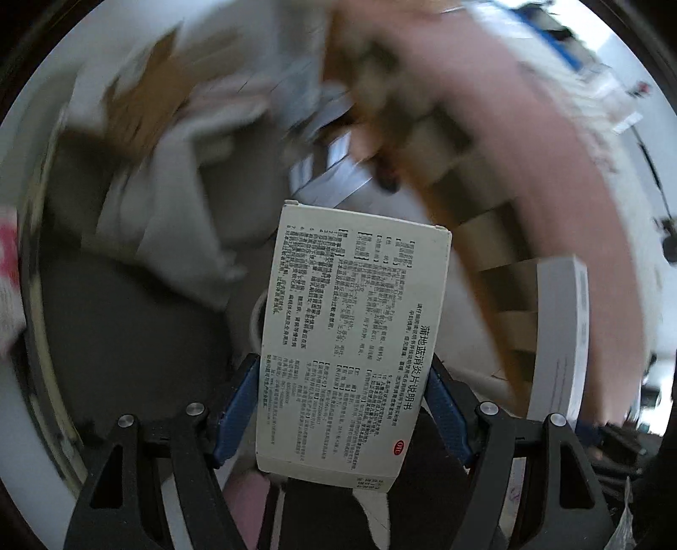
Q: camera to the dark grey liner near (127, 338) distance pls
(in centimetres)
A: I'd estimate 32.2 centimetres.
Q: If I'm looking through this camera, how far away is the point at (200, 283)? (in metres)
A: Somewhere near 0.591 metres.
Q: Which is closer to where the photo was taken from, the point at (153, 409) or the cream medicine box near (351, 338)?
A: Closer: the cream medicine box near (351, 338)
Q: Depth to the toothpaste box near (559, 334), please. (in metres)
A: Maybe 0.126 metres.
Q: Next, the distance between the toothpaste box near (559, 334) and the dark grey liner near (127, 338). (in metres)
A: Around 0.544 metres.
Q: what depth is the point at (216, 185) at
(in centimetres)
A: The point at (216, 185) sits about 46.3 centimetres away.
